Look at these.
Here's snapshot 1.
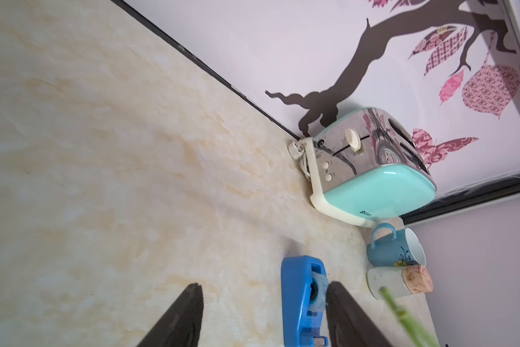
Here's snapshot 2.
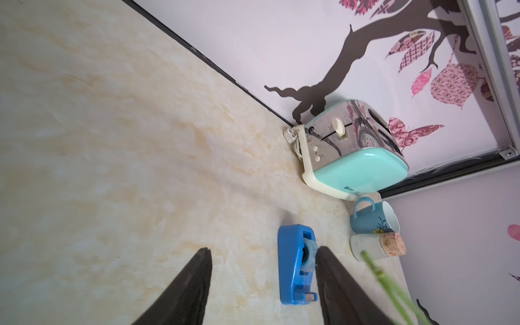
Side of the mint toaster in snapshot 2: right.
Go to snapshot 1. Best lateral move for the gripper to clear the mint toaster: left.
